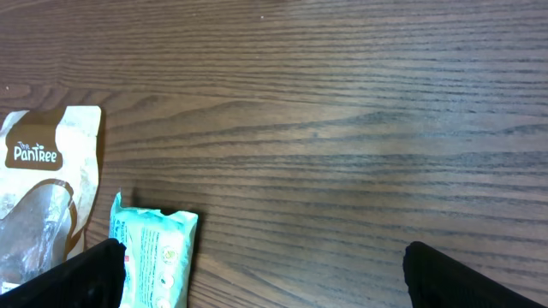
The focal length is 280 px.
1. Compute the distance between the fingertips and the bag @ (48, 139). [centimeters] Round it. Answer in JSON.
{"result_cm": 27}
2. How far forward along the gripper's pointing direction does the small packet @ (155, 234) sit relative to the gripper's fingertips (centimeters)? Round it. Answer in JSON.
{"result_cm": 8}
3. Could you work out how far sideways the hand must move to line up with the small packet @ (155, 234) (centimeters)? Round it. Answer in JSON. Positive means right.
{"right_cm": -8}
